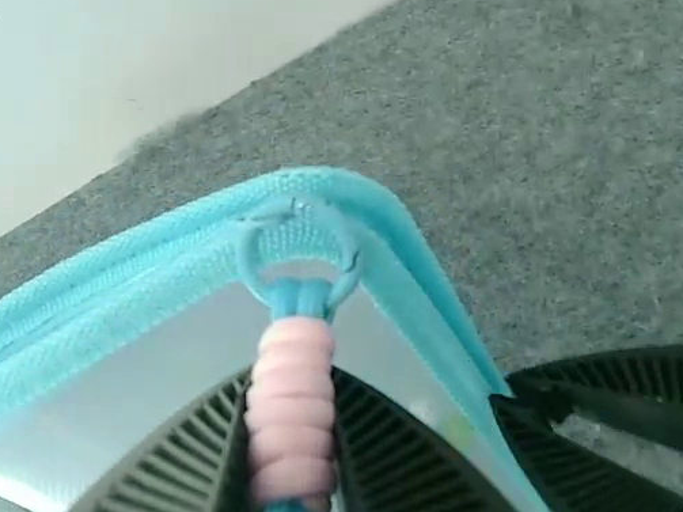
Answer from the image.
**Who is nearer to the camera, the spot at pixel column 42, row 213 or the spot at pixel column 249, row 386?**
The spot at pixel column 249, row 386

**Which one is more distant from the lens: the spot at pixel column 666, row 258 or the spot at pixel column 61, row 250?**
The spot at pixel column 61, row 250

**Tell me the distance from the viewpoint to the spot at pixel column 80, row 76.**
14.4 inches

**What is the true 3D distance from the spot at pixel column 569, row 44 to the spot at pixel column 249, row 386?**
12.1 inches

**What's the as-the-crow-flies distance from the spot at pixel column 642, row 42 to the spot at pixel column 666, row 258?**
4.9 inches

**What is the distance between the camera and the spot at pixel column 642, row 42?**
13.3 inches

